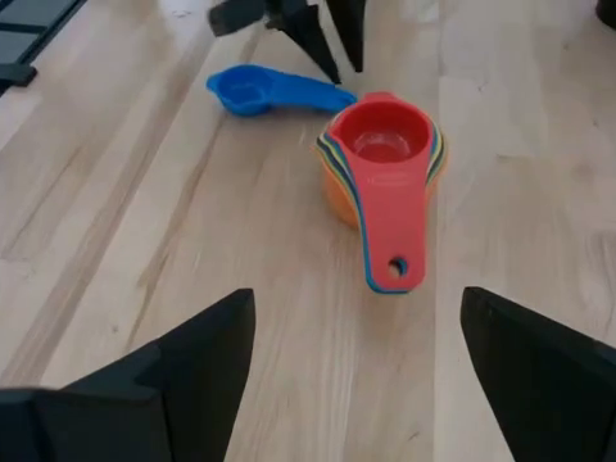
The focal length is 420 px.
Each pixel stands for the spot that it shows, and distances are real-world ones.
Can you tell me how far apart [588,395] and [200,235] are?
0.873 ft

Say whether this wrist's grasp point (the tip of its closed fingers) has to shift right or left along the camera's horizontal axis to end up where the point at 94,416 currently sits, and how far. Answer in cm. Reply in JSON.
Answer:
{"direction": "left", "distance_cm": 3.5}

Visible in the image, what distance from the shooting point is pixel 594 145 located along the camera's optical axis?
1.074ft

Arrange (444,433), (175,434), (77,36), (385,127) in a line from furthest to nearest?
(77,36), (385,127), (444,433), (175,434)

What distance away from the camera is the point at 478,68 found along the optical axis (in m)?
0.387

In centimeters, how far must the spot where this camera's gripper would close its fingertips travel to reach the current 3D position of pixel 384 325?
15.5

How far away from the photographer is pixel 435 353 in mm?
243

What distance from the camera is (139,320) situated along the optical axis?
0.265m

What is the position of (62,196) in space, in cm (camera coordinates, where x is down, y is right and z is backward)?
(-2.6, -19.1, -32.6)

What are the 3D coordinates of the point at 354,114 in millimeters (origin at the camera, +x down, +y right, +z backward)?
(-74, 30, -265)

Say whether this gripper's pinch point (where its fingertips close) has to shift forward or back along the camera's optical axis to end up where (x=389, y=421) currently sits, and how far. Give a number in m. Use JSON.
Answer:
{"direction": "forward", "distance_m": 0.116}

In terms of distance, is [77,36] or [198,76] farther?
[77,36]

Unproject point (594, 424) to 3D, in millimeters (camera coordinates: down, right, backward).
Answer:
(29, 43, -61)

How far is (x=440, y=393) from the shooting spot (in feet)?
0.758

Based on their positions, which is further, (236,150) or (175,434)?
(236,150)

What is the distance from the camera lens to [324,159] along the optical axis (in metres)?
0.262

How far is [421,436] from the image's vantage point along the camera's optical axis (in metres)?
0.219

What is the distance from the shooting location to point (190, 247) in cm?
29.4

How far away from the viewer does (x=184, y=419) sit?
0.065m

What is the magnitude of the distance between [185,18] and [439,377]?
0.442 metres

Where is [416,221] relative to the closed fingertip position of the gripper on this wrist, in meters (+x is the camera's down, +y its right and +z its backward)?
(-0.025, 0.045, -0.112)

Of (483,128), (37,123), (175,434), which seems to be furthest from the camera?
(37,123)

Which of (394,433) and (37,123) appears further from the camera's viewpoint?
(37,123)

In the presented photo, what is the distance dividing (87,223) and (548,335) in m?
0.314

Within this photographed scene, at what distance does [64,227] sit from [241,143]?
5.85 inches

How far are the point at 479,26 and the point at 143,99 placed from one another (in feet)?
1.125

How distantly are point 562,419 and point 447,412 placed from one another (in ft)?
0.574
